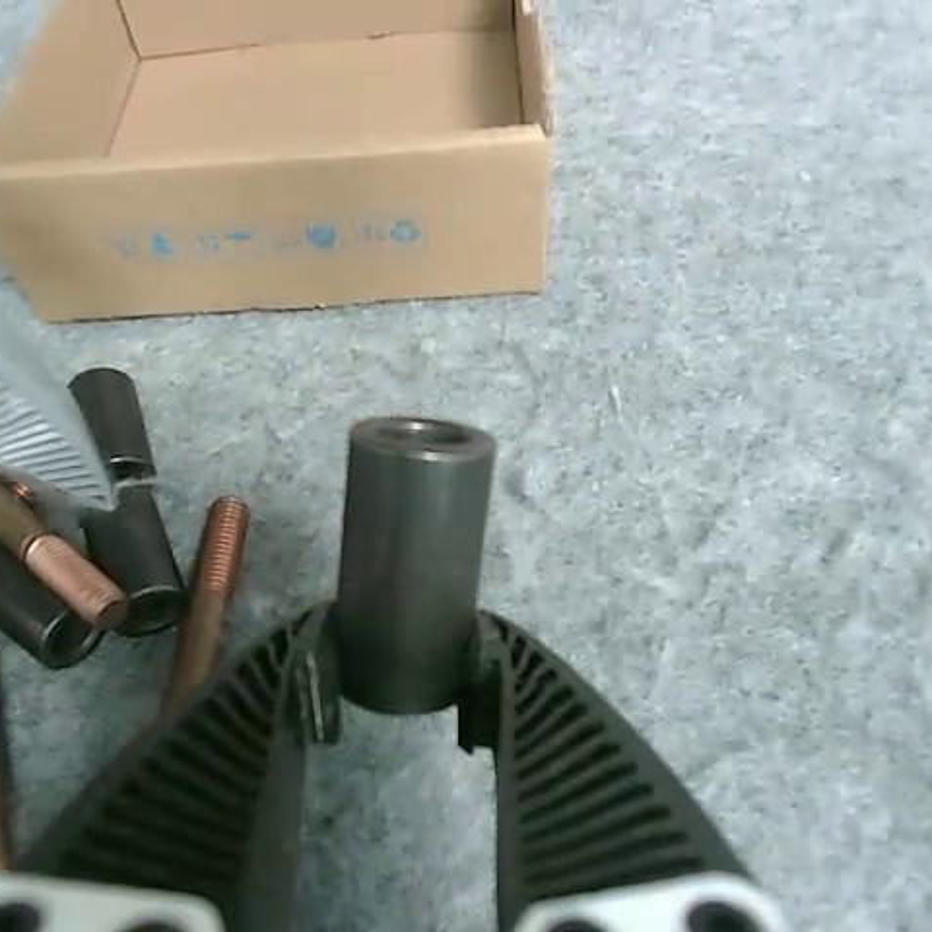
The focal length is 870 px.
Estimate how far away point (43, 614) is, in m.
0.188
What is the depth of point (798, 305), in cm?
24.1
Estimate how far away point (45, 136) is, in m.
0.261
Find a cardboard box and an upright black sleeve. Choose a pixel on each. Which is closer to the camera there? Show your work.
Cardboard box: at (266, 175), depth ≈ 21.3 cm
Upright black sleeve: at (414, 554), depth ≈ 10.7 cm
Compare the depths: 10.7 < 21.3
Answer: upright black sleeve
